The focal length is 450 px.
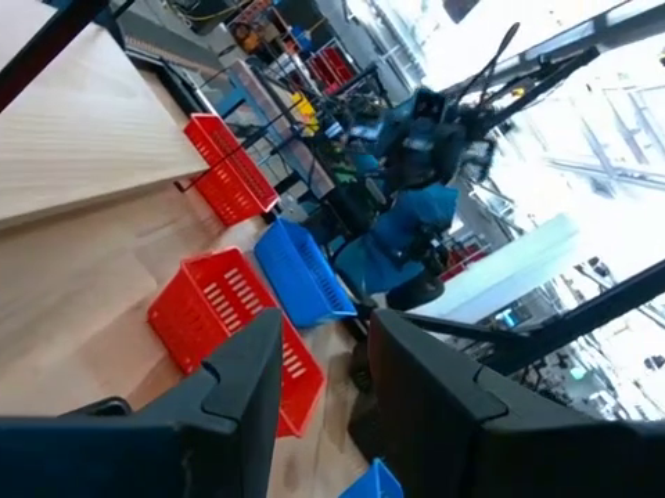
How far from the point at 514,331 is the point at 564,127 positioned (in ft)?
10.60

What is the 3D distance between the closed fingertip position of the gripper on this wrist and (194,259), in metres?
0.26

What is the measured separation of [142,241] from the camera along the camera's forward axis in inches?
15.60

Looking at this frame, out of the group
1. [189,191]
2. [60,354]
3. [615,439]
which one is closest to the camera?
[615,439]

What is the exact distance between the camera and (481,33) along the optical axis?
3119mm

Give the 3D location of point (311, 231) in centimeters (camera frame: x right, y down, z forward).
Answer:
(-3.9, -3.0, 77.6)

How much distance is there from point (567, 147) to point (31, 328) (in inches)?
153.91

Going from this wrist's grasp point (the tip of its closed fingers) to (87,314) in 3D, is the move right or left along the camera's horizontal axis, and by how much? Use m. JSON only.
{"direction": "left", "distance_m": 0.165}

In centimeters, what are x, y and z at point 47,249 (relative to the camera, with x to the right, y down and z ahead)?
(-19.5, 0.0, 28.9)

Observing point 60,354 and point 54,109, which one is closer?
point 60,354

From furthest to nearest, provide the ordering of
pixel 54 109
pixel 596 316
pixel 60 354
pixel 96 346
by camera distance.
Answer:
1. pixel 596 316
2. pixel 54 109
3. pixel 96 346
4. pixel 60 354

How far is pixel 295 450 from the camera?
16.25 inches

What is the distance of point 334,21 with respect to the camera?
325.7 centimetres

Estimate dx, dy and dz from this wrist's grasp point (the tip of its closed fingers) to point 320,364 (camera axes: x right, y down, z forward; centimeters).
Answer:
(-1.7, 13.2, 48.1)

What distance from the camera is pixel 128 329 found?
313mm

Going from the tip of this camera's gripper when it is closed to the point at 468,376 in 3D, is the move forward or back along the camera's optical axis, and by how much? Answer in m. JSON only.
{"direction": "back", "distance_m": 0.038}

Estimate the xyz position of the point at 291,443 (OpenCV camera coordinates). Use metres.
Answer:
(-0.039, 0.182, 0.415)

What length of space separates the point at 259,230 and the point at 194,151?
0.695 feet

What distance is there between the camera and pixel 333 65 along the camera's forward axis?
3.23 m

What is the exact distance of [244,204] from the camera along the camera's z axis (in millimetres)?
593

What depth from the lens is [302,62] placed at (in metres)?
3.25

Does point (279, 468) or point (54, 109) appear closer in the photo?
point (54, 109)

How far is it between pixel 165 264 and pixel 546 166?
3.76 meters

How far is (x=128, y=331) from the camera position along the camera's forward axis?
0.31 m

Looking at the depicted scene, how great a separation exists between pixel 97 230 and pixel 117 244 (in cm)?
1.9

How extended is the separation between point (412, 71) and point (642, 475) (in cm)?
354.0

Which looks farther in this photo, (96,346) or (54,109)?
(54,109)
